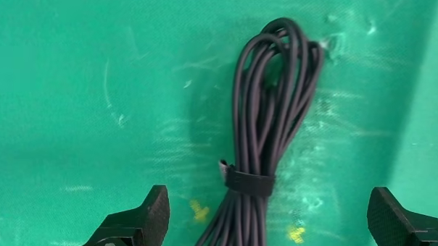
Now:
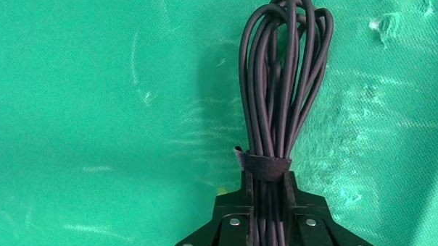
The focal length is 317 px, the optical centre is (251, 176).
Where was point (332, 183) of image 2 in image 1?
[295, 191]
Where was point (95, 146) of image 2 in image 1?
[75, 167]
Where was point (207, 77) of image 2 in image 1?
[174, 99]
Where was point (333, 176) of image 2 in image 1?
[295, 184]
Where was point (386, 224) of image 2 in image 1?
[346, 226]
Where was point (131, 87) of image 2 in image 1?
[105, 112]
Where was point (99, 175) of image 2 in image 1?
[81, 194]
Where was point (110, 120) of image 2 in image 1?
[88, 142]
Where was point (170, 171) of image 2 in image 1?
[146, 187]
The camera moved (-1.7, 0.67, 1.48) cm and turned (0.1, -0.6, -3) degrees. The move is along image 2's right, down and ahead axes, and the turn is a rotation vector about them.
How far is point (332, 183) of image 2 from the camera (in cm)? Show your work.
Match in image 1: (295, 191)
Lens distortion: small
With the camera's turn undone = (295, 191) rotated by (-0.1, 0.6, 3) degrees = (298, 194)
Shift in x = 298 - 332 = -34 px
Pixels from centre = 298 - 251 = 47 px
Depth = (focal length * move right - pixels from centre * move ahead) / shift = (317 * (-1.7) - 47 * 1.48) / (-34) = (-538.9 - 69.56) / (-34) = -608.46 / (-34) = 17.9 cm
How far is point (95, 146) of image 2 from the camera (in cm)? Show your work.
Match in image 1: (75, 167)
Lens distortion: small
With the camera's turn undone = (75, 167) rotated by (-0.1, 0.6, 3) degrees = (80, 159)
Shift in x = 80 - 95 = -15 px
Pixels from centre = 80 - 251 = -171 px
Depth = (focal length * move right - pixels from centre * move ahead) / shift = (317 * (-1.7) - (-171) * 1.48) / (-15) = (-538.9 - (-253.08)) / (-15) = -285.82 / (-15) = 19.1 cm
